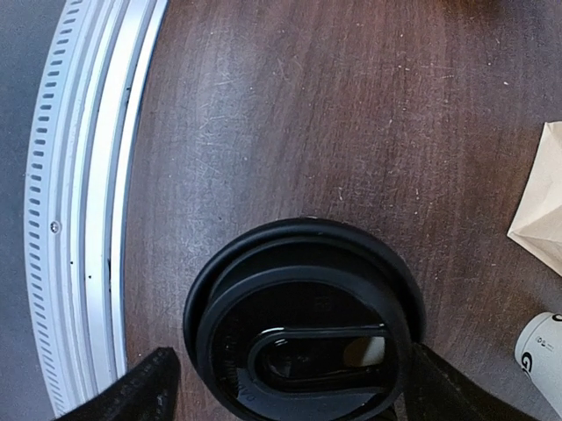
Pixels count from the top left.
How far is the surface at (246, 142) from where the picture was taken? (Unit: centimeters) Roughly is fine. 20 cm
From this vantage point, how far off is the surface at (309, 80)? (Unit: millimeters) 195 mm
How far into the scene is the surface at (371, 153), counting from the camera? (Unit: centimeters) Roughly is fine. 20 cm
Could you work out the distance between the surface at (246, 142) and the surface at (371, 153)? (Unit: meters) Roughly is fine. 0.09 m
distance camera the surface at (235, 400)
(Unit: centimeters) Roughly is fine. 9 cm
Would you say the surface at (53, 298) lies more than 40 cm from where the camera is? no
